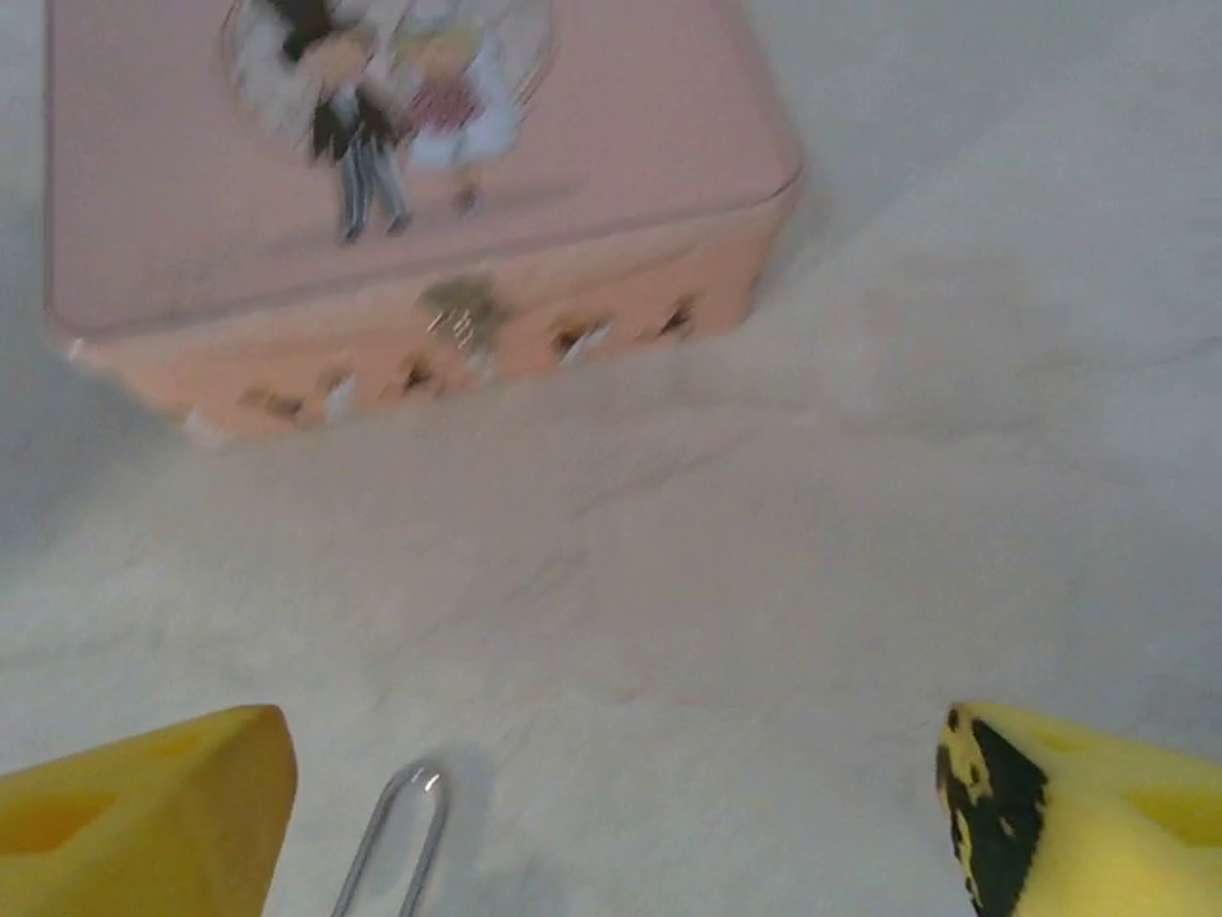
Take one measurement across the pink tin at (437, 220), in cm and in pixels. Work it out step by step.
True size ≈ 24.0 cm
Endpoints: (48, 220), (781, 220)
Size in the image = 781 - 48 = 733 px
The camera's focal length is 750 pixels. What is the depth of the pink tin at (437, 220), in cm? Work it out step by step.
Distance from the camera = focal length * true size / size in the image = 750 * 24.0 / 733 = 24.6 cm
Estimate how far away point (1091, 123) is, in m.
0.364
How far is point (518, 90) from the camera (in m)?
0.259
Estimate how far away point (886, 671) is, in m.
0.273
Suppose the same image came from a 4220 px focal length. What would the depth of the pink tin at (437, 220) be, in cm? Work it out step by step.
Distance from the camera = focal length * true size / size in the image = 4220 * 24.0 / 733 = 138.2 cm
